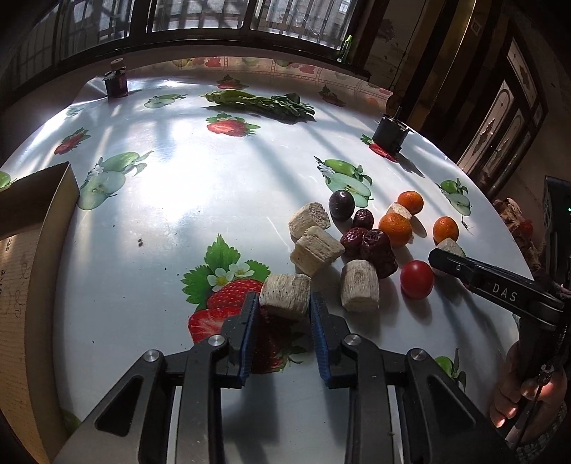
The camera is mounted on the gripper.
1. Relative to the camera, is the point at (218, 87) farther off than the point at (384, 229)? True or false?
True.
2. Camera-to-point at (232, 288) range, in millimetres? Leave out the unit.
132
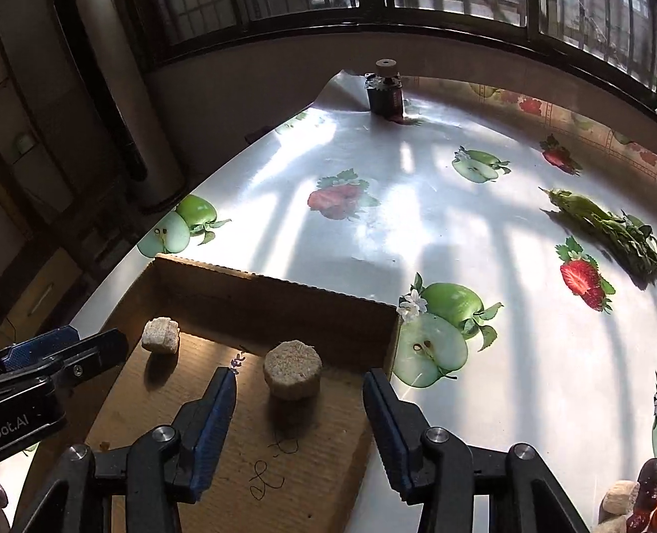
3. Relative to the camera, is the point at (338, 241) farther off than the point at (506, 336)? True or false?
True.
4. Camera-to-point at (244, 413) range, in millimetres? Leave out the unit.
174
